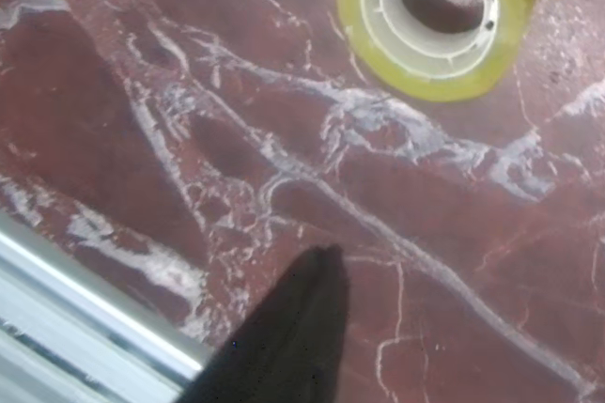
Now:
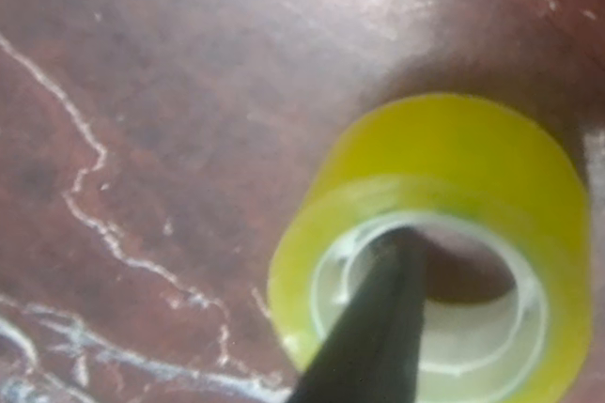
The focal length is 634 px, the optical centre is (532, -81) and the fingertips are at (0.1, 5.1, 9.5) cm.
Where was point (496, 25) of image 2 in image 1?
out of view
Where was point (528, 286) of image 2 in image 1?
out of view
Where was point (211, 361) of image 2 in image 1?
[300, 67]
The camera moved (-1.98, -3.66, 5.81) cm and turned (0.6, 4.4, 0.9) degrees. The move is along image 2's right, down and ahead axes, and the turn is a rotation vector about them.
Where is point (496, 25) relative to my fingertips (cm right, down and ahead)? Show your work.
Same point in image 1: out of view, so can't triangulate
Depth ≈ 9.7 cm
Right of the camera = (x - centre x) · depth / focal length = (496 - 532) · 9.7 / 634 = -0.6 cm
Down from the camera = (y - centre y) · depth / focal length = (25 - (-81)) · 9.7 / 634 = 1.6 cm
From the fingertips = (right, down, depth) - fingertips = (-0.6, 1.6, 9.7) - (0.1, 5.1, 9.5) = (-0.7, -3.5, 0.2) cm
If I closed now, would that point be between the fingertips? no
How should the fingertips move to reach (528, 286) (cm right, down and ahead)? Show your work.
Same point in image 1: out of view, so can't triangulate
Depth ≈ 9.4 cm
Right of the camera ≈ -0.1 cm
Down from the camera ≈ 5.1 cm
From the fingertips = (right, down, depth) - fingertips = (-0.1, 5.1, 9.4) - (0.1, 5.1, 9.5) = (-0.2, 0.0, -0.1) cm
If I closed now, would that point be between the fingertips? yes
